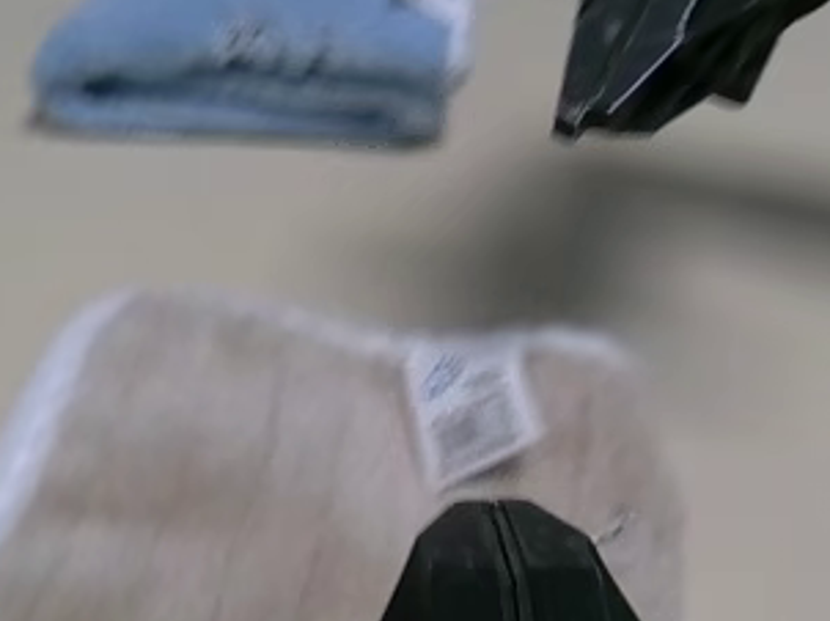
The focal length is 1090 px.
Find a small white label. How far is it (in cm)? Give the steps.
Position in the image: (468, 410)
Edges: (413, 421), (530, 390)
Span in the image = sqrt((530 - 413)^2 + (421 - 390)^2) = 121 px
True span ≈ 2.5 cm
Distance = focal length * true span / span in the image = 1090 * 2.5 / 121 = 22.5 cm
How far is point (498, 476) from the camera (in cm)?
21.6
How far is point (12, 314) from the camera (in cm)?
32.0
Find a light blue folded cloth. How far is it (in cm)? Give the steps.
Position in the image: (251, 23)
Edges: (61, 20), (467, 36)
Span in the image = sqrt((467 - 61)^2 + (36 - 20)^2) = 406 px
True span ≈ 15.3 cm
Distance = focal length * true span / span in the image = 1090 * 15.3 / 406 = 41.1 cm
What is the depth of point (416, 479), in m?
0.215
